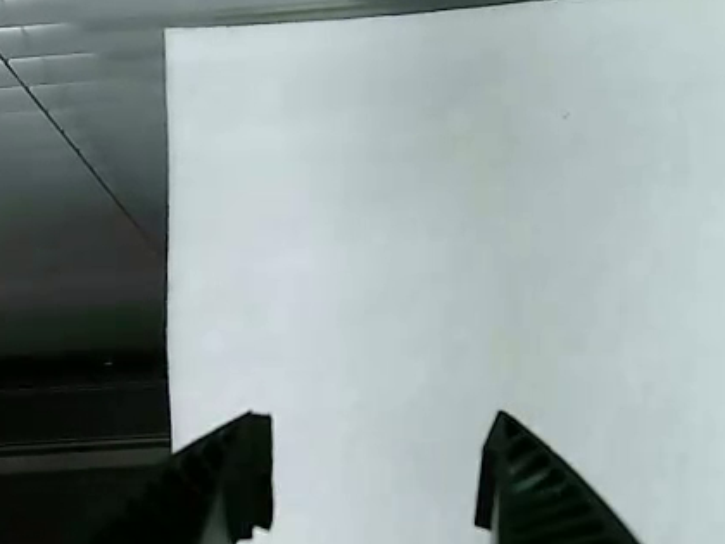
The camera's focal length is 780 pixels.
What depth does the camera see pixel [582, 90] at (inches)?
11.0 in
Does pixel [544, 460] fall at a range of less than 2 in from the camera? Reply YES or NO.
NO
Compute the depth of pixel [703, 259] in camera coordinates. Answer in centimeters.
26.3 cm
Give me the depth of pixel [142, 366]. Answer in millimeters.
1001 mm
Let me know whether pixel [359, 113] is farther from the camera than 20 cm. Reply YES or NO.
YES
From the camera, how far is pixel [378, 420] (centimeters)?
24.8 cm
